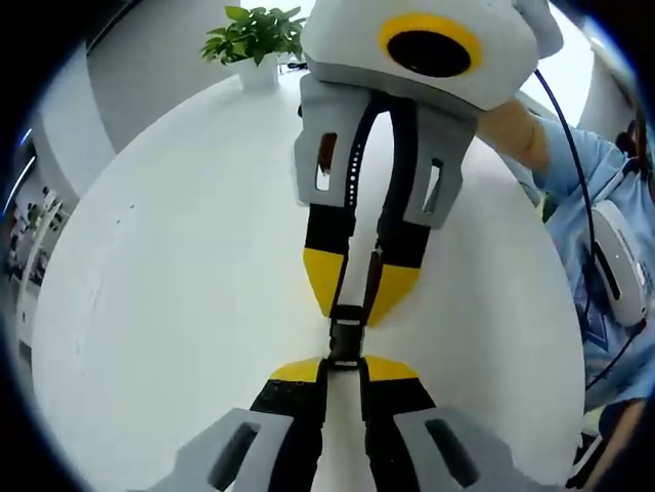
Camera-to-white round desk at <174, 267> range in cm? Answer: 16 cm
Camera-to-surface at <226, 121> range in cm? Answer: 34 cm
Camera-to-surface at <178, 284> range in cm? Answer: 15 cm
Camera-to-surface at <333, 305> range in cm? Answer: 12 cm
